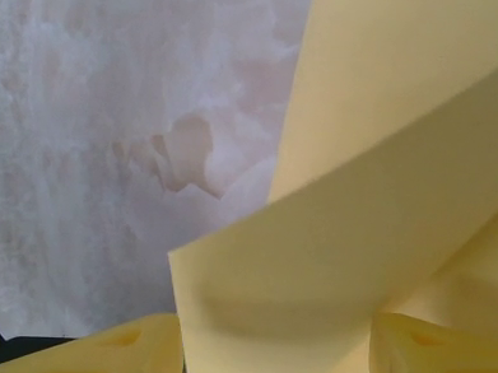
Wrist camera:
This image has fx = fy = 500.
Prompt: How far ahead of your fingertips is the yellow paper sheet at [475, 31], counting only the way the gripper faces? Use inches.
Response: 0.8 inches

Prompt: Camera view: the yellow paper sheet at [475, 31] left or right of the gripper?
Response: right

